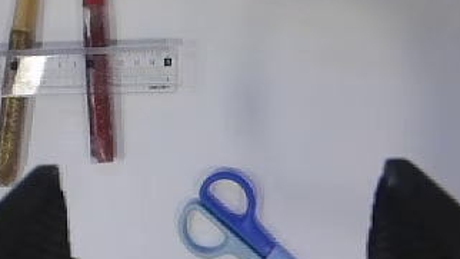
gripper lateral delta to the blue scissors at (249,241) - 2.4 cm right
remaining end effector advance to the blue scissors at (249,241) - 22.2 cm
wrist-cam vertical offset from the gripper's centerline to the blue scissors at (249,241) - 20.5 cm down
